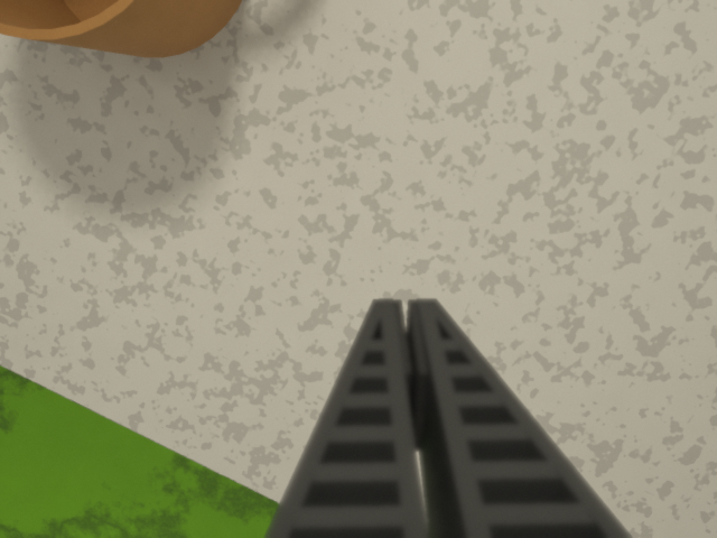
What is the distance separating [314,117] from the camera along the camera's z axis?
0.28m

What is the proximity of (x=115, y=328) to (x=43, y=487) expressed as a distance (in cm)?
105.3

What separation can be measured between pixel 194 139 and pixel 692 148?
21.3 cm

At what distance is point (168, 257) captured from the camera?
0.30 metres

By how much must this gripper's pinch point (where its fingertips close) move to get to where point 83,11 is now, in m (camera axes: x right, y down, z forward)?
(-0.123, -0.120, 0.170)

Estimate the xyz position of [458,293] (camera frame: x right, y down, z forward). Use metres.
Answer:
(0.046, 0.011, 0.298)

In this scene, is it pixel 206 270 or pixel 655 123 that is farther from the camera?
pixel 206 270

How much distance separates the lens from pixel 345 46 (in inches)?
10.82

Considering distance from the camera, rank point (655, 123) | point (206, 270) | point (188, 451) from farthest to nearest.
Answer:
point (188, 451)
point (206, 270)
point (655, 123)

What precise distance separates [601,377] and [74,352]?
0.828ft

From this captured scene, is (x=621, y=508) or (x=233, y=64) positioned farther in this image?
(x=621, y=508)

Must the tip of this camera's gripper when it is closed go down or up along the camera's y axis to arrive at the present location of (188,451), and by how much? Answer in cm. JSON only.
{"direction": "down", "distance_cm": 8.0}

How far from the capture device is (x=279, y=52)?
10.93 inches

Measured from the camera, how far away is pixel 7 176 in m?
0.30

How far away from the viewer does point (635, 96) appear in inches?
10.65

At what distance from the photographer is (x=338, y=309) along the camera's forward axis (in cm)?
30.4

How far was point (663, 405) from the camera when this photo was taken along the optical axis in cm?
30.3

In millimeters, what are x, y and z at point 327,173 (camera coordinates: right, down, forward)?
(-14, -42, 289)

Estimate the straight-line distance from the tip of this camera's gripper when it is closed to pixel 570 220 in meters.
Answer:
0.20

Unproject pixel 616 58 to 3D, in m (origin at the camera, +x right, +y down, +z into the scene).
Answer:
(0.106, -0.086, 0.268)

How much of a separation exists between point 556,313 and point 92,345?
0.726 feet

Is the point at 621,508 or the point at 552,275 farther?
the point at 621,508

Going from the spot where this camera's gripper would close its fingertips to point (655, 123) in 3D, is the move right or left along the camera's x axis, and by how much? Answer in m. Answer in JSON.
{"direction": "right", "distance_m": 0.117}

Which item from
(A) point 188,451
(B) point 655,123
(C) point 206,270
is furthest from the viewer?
(A) point 188,451

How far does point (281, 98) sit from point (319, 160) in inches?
1.23

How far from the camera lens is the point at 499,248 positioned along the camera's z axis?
29.1 centimetres

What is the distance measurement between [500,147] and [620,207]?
0.06m
